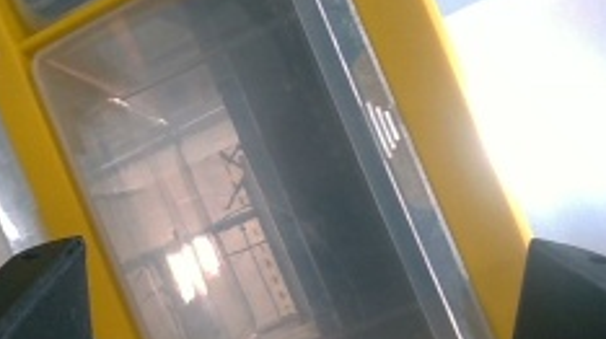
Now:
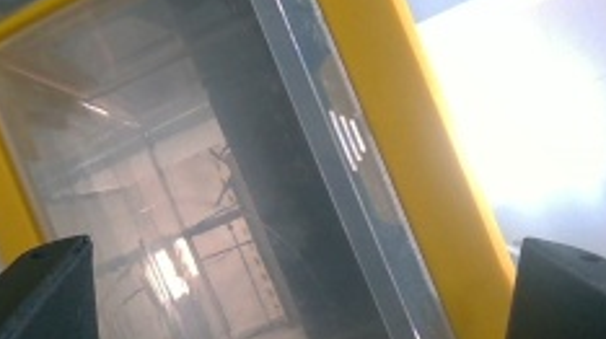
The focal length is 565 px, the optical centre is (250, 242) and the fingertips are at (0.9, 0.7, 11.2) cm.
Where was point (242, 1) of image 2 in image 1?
[281, 2]
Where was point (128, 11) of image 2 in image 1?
[159, 16]
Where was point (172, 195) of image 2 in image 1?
[198, 192]
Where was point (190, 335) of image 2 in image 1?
[221, 324]
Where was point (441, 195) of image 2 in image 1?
[470, 181]
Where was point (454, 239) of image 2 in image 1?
[482, 223]
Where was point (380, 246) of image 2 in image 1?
[414, 228]
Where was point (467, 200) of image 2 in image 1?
[494, 186]
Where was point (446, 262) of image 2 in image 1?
[475, 244]
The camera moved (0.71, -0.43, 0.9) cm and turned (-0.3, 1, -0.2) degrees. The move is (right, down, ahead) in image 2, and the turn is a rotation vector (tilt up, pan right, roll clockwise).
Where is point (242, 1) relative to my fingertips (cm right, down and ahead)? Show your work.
In image 1: (281, 2)
Lens distortion: small
Without the rotation = (281, 2) rotated by (0.3, -1, 0.2) degrees = (272, -1)
Parallax in x = 272 - 242 = 30 px
Pixels from centre = 272 - 250 = 22 px
Depth = (focal length * move right - pixels from centre * move ahead) / parallax = (565 * 0.71 - 22 * 0.9) / 30 = (401.15 - 19.8) / 30 = 381.35 / 30 = 12.7 cm
Right of the camera = (x - centre x) * depth / focal length = (242 - 250) * 12.7 / 565 = -0.2 cm
Down from the camera = (y - centre y) * depth / focal length = (1 - 242) * 12.7 / 565 = -5.4 cm
From the fingertips = (right, down, depth) - fingertips = (-0.2, -5.4, 12.7) - (0.9, 0.7, 11.2) = (-1.1, -6.1, 1.5) cm
Is that point where the fingertips would close? no
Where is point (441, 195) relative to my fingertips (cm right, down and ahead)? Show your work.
In image 1: (470, 181)
Lens distortion: small
Without the rotation = (470, 181) rotated by (0.3, -1, 0.2) degrees = (459, 179)
Parallax in x = 459 - 441 = 18 px
Pixels from centre = 459 - 250 = 209 px
Depth = (focal length * move right - pixels from centre * move ahead) / parallax = (565 * 0.71 - 209 * 0.9) / 18 = (401.15 - 188.1) / 18 = 213.05 / 18 = 11.8 cm
Right of the camera = (x - centre x) * depth / focal length = (441 - 250) * 11.8 / 565 = 4.0 cm
Down from the camera = (y - centre y) * depth / focal length = (195 - 242) * 11.8 / 565 = -1.0 cm
From the fingertips = (right, down, depth) - fingertips = (4.0, -1.0, 11.8) - (0.9, 0.7, 11.2) = (3.1, -1.7, 0.6) cm
Is that point where the fingertips would close? maybe
